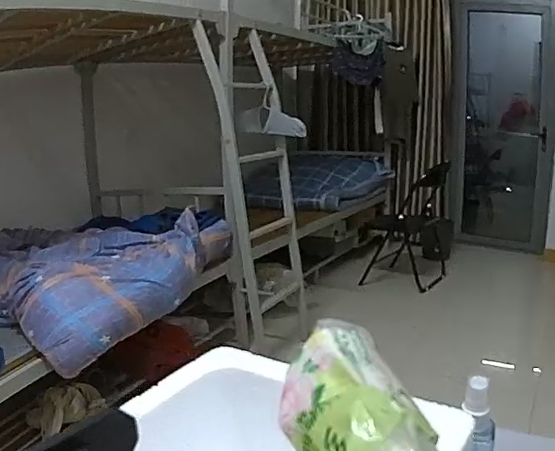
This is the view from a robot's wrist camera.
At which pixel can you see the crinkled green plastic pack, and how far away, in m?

(366,448), 0.10 m

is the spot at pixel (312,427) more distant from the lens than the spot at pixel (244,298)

nope

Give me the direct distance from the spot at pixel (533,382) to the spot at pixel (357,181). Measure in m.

1.99

